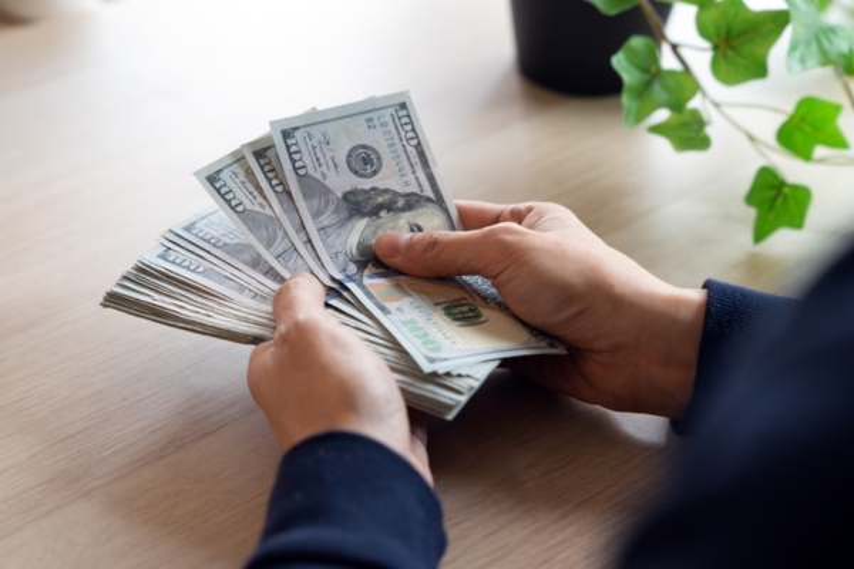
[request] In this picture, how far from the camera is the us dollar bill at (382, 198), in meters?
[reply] 0.604 meters
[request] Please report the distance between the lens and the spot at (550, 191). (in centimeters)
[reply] 69.6 centimeters
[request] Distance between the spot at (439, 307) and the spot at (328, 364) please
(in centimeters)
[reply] 8.3 centimeters
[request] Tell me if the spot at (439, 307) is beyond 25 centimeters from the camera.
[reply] yes
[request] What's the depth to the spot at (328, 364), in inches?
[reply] 19.1 inches
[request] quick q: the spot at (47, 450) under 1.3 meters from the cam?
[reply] yes
